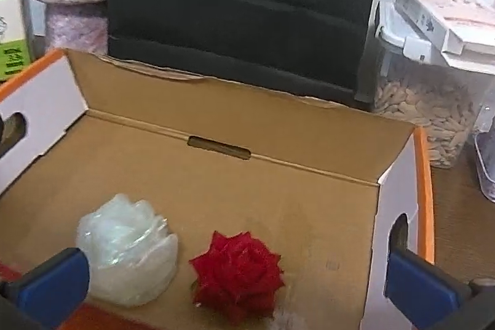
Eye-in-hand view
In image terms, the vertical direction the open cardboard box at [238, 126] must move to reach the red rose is down.
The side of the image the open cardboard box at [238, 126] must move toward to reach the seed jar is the right.
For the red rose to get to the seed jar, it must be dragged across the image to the right.
